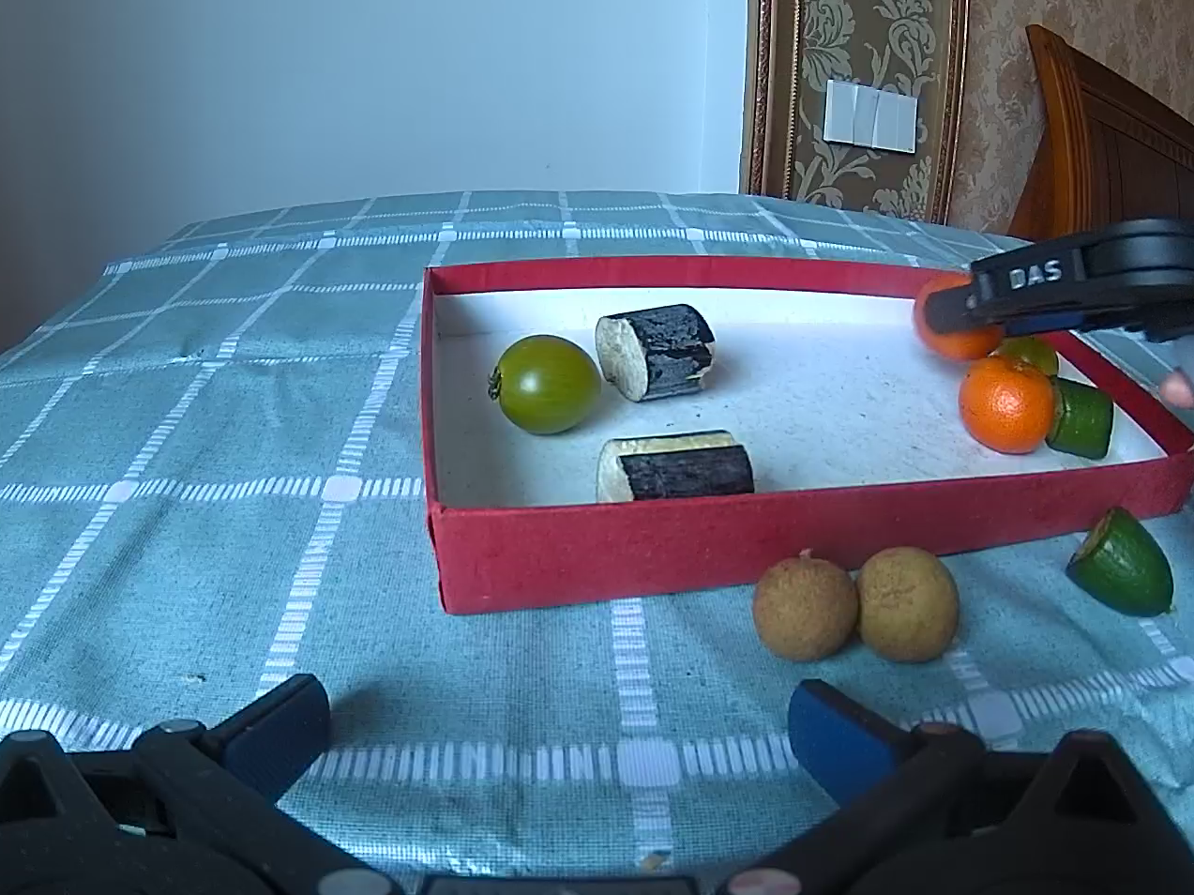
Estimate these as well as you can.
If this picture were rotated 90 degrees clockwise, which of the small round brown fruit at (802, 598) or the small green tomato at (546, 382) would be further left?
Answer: the small round brown fruit
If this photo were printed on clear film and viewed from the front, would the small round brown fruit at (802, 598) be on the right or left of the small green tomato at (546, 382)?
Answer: right
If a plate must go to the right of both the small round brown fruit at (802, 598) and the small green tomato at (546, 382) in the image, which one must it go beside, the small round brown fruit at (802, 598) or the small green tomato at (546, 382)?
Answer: the small round brown fruit
